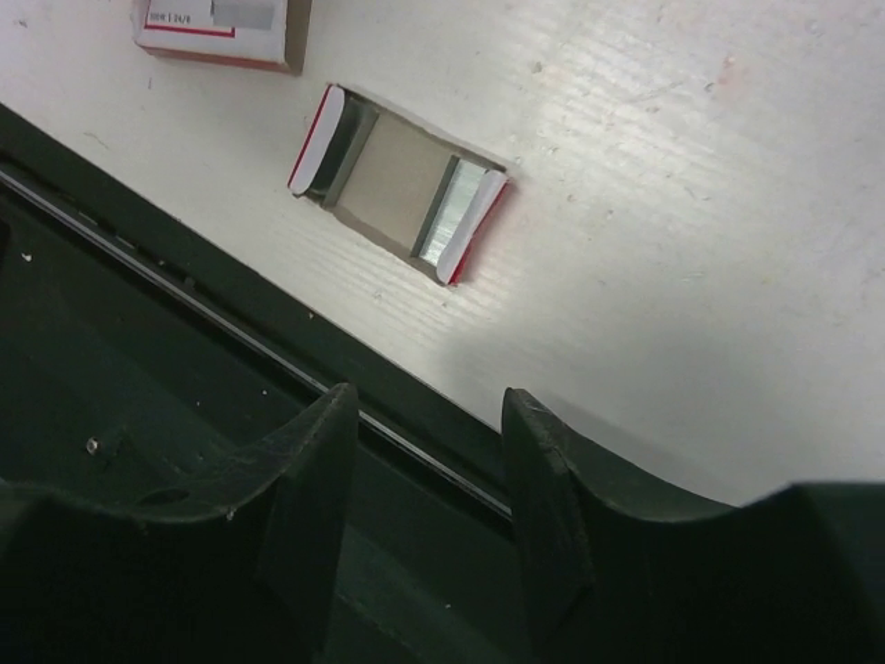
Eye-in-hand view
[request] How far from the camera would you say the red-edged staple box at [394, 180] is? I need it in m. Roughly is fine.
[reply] 0.18m
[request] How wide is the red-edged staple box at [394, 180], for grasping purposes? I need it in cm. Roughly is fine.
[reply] 4cm
